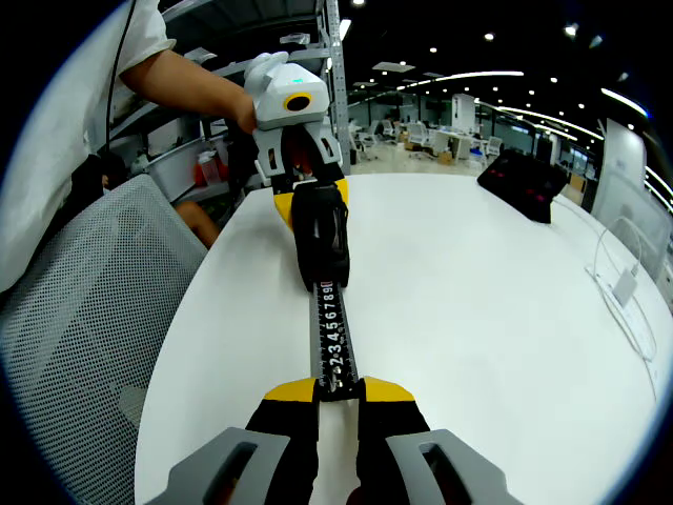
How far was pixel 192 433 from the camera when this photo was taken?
9.6 cm

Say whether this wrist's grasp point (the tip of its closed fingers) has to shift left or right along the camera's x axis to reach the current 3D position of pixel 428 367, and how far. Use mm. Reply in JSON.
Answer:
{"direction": "right", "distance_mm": 59}

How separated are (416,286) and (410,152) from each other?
4.713 meters

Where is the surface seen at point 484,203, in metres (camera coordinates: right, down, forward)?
(0.292, -0.131, 0.365)

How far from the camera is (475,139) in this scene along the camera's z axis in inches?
133.97

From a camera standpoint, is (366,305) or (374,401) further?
(366,305)

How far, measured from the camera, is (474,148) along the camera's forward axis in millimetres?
3526

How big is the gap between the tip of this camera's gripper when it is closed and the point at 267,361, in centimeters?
6.2

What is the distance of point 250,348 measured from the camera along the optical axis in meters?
0.158

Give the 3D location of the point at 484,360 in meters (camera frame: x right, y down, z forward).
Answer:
(0.110, 0.069, 0.132)

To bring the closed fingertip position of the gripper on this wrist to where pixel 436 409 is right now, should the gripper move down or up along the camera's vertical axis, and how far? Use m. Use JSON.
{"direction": "down", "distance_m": 0.028}

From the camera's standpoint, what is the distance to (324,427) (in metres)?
0.110

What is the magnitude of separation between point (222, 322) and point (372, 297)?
0.139m

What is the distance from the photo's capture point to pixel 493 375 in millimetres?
120

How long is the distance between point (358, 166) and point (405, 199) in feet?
10.504

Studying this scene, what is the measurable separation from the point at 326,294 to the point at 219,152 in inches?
46.42

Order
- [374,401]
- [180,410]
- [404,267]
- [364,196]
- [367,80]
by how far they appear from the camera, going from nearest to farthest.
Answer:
[374,401]
[180,410]
[404,267]
[364,196]
[367,80]

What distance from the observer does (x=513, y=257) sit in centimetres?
22.5

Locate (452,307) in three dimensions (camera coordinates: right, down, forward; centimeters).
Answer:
(10.0, 3.5, 17.7)

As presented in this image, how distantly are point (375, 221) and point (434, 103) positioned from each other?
19.804 ft

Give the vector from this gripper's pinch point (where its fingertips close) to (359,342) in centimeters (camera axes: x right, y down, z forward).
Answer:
(1.1, -0.7, 3.3)

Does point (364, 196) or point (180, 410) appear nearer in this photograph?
point (180, 410)

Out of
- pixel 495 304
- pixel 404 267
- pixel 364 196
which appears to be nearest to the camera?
pixel 495 304

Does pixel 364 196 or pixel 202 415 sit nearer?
pixel 202 415

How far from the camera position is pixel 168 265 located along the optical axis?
0.230m

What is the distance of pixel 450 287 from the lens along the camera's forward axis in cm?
19.5

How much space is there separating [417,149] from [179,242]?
186.84 inches
